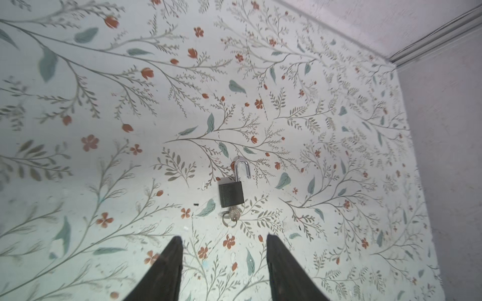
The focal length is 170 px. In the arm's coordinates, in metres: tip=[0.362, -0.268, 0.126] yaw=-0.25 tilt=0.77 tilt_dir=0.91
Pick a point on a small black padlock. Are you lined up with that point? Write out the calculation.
Small black padlock: pixel (231, 197)
Going straight down, the gripper lands at: (187, 216)
Gap right in the picture ≈ 0.057 m
Gap up in the picture ≈ 0.021 m
Picture right, in the arm's axes = (cos(yaw), sin(yaw)) = (cos(-0.25), sin(-0.25)) = (0.969, -0.247)
Picture up, in the arm's axes = (-sin(yaw), cos(yaw)) = (0.247, 0.969)
Move = gap right * picture right + gap up * picture up = 0.057 * (0.969, -0.247) + 0.021 * (0.247, 0.969) = (0.060, 0.006) m
Target = tip + move = (0.362, -0.268) + (0.060, 0.006) = (0.422, -0.262) m
Length of the move = sqrt(0.060^2 + 0.006^2) = 0.060 m
Lined up (within 0.02 m)? 0.060 >= 0.02, so no
